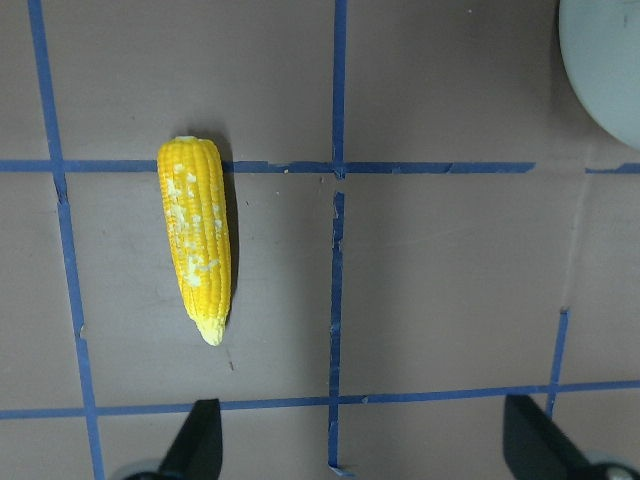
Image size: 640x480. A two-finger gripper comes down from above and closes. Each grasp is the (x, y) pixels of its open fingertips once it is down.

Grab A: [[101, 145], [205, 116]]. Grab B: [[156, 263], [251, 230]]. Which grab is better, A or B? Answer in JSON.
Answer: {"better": "B", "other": "slips"}

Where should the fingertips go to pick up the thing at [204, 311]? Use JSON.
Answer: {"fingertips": [[164, 250], [243, 244]]}

